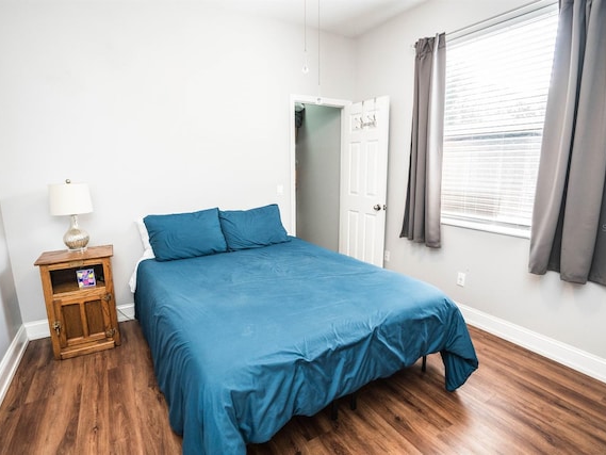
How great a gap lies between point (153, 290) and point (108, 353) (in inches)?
30.7

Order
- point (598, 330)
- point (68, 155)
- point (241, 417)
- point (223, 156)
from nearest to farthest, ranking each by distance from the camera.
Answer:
point (241, 417)
point (598, 330)
point (68, 155)
point (223, 156)

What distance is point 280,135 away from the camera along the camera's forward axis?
11.4 ft

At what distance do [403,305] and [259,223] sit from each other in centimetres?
169

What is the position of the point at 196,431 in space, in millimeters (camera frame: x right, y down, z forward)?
(-391, 746, 1196)

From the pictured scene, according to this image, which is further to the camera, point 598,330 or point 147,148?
point 147,148

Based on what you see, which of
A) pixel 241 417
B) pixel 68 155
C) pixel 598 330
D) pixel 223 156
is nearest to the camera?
pixel 241 417

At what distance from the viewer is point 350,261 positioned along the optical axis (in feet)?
8.02

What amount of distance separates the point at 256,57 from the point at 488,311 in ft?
10.3

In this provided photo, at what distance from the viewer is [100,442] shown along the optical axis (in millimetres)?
1576

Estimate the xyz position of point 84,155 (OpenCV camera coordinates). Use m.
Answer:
(-1.75, -0.58, 2.61)

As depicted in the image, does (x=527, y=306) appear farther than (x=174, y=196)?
No

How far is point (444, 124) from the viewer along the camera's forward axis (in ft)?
9.42

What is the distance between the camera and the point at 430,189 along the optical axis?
292 centimetres

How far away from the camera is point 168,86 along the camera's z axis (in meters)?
2.86

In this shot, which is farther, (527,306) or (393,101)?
(393,101)

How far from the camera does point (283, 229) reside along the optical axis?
319 cm

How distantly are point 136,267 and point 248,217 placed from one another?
1030 millimetres

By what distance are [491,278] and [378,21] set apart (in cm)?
267

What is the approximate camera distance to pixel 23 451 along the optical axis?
1.54m

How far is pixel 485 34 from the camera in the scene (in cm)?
252

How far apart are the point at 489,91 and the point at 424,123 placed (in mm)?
539

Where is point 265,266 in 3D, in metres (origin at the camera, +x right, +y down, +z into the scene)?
(-0.27, 0.29, 2.38)
